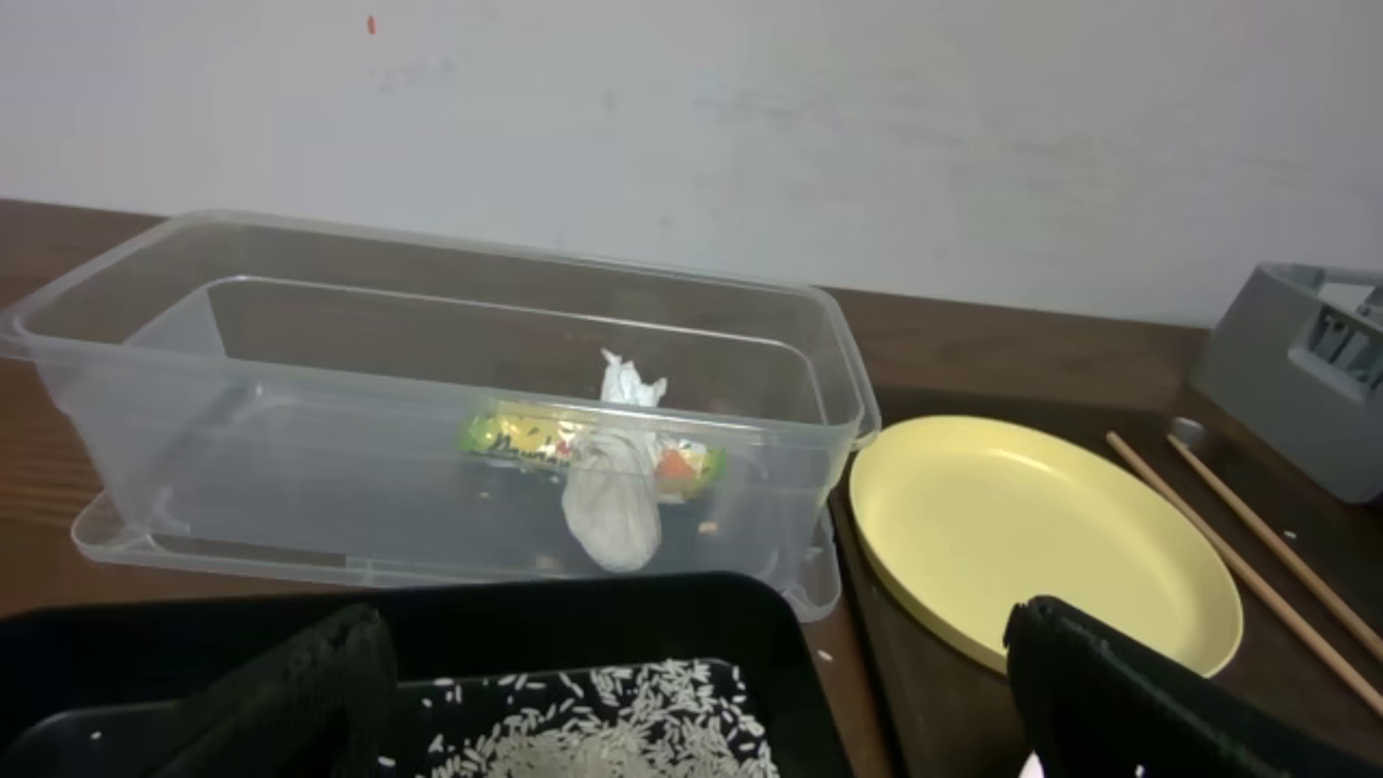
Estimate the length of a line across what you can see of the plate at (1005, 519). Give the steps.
Physical size ≈ 17.7 cm
Edges: (864, 542), (1214, 549)
Apparent size = √((1214 - 864)² + (549 - 542)²) = 350 px
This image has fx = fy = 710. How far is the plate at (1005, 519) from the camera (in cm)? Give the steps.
Depth = focal length · physical size / apparent size = 710 · 17.7 / 350 = 35.9 cm
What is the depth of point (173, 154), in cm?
55.3
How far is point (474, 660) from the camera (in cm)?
25.7
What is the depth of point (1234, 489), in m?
0.431
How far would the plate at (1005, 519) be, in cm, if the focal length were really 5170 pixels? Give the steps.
Depth = focal length · physical size / apparent size = 5170 · 17.7 / 350 = 261.5 cm
